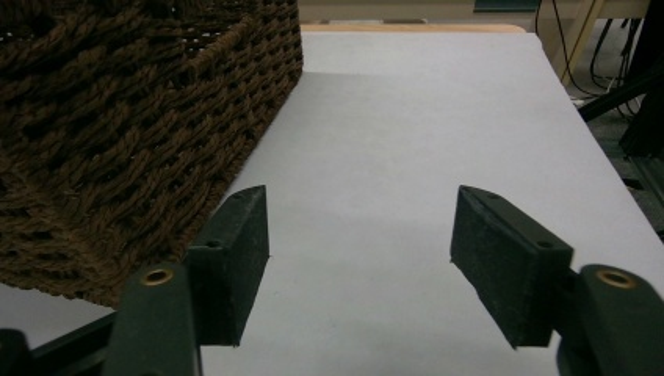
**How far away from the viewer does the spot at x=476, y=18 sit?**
129.2 centimeters

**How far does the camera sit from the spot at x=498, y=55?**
36.4 centimeters

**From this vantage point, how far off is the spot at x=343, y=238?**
19.2 centimeters

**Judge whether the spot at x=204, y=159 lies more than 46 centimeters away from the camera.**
no

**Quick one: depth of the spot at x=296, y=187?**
22.7 centimeters

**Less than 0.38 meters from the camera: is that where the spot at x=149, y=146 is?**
yes

